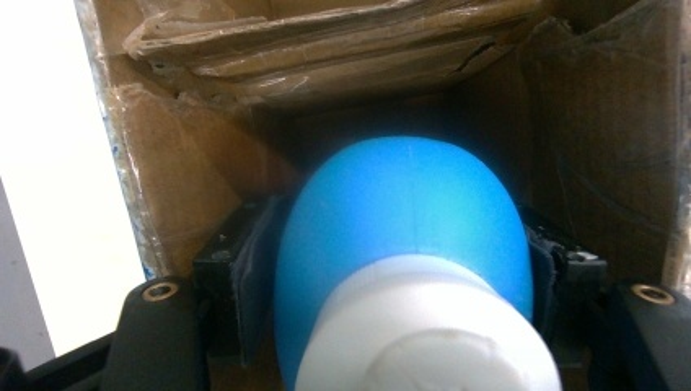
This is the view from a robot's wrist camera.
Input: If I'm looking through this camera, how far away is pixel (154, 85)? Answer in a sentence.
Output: Looking through the camera, pixel (154, 85) is about 2.9 inches away.
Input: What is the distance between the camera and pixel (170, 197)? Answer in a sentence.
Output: The range from the camera to pixel (170, 197) is 3.0 inches.
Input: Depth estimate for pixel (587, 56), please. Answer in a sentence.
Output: The range from the camera to pixel (587, 56) is 3.1 inches.
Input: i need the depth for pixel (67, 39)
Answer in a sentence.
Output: The distance between the lens and pixel (67, 39) is 9.4 inches.
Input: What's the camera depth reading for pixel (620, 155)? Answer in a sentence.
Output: In this image, the depth of pixel (620, 155) is roughly 3.0 inches.
